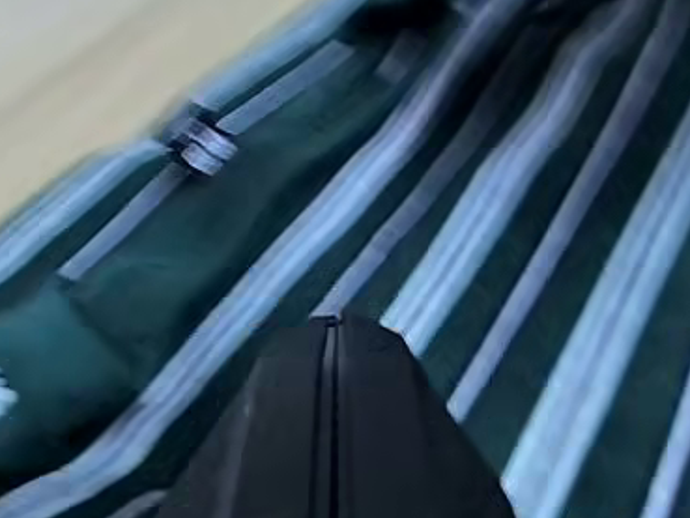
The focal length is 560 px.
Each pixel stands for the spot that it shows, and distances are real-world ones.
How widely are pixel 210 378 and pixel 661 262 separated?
0.399 ft

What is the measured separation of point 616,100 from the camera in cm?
17.9

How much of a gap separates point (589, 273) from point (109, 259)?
13.1 cm

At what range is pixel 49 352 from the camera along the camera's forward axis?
130 mm

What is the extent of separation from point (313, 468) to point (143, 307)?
9.7 cm

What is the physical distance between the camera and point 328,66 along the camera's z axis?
194mm

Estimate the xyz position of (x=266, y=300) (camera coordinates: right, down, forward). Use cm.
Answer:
(-2.1, 1.1, 14.6)

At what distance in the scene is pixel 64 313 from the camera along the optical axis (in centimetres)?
13.8

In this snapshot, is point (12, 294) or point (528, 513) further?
point (12, 294)

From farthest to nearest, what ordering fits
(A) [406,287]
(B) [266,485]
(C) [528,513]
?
1. (A) [406,287]
2. (C) [528,513]
3. (B) [266,485]

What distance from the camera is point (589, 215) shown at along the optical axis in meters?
0.163

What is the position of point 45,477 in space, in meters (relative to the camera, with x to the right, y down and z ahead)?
(-0.066, 0.048, 0.120)

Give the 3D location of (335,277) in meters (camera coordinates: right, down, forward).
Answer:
(-0.003, 0.005, 0.151)

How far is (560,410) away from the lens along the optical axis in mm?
125

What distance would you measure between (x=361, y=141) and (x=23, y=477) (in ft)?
0.418

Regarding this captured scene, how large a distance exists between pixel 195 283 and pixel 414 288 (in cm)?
5.8

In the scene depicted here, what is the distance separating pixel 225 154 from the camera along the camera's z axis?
0.175m

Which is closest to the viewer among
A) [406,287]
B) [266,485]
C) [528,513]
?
[266,485]

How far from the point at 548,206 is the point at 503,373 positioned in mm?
57

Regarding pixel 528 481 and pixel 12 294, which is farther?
pixel 12 294

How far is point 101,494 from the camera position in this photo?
119mm

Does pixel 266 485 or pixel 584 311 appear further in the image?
pixel 584 311

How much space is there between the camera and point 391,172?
17.2 centimetres
